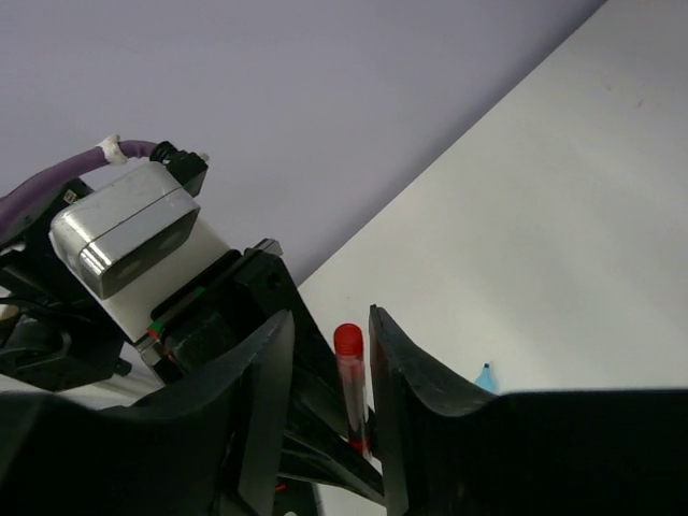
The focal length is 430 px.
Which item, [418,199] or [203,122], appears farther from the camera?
[418,199]

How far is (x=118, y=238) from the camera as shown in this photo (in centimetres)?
13.6

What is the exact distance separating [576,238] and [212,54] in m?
0.466

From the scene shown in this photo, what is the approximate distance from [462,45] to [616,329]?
0.420 meters

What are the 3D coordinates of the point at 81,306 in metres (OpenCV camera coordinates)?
(-0.158, 0.027, 0.251)

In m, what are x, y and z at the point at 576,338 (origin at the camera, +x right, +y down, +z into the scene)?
(0.214, 0.071, 0.390)

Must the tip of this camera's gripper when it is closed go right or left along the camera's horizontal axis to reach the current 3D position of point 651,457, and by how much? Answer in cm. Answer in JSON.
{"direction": "right", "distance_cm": 2.8}

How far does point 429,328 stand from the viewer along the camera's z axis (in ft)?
1.661

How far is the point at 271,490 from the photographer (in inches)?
3.78

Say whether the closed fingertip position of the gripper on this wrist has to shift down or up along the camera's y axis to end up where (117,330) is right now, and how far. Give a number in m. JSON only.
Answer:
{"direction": "down", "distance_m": 0.025}

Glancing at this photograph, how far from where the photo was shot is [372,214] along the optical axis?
0.725 metres

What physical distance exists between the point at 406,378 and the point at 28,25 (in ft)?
1.866

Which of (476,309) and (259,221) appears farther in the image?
(259,221)

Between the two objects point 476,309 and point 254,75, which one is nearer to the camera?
point 476,309

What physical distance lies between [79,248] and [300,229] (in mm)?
577

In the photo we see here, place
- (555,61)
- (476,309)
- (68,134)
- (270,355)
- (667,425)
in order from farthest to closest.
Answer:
(555,61) > (68,134) > (476,309) > (270,355) > (667,425)

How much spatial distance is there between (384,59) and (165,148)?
484mm

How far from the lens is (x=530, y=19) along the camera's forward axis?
57.9cm

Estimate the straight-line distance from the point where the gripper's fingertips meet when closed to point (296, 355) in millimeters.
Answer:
47

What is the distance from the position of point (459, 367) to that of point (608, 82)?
387 mm

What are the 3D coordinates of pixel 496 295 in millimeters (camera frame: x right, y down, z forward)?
(165, 38, 468)

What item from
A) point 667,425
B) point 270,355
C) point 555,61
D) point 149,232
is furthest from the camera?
point 555,61

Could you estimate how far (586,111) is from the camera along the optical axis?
1.669 feet

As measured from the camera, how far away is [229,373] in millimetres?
88

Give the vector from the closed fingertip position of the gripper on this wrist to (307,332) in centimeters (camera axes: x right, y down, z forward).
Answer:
(-1.2, 1.3, 4.4)

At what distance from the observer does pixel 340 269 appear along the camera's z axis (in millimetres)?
674

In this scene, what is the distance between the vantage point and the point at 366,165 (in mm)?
661
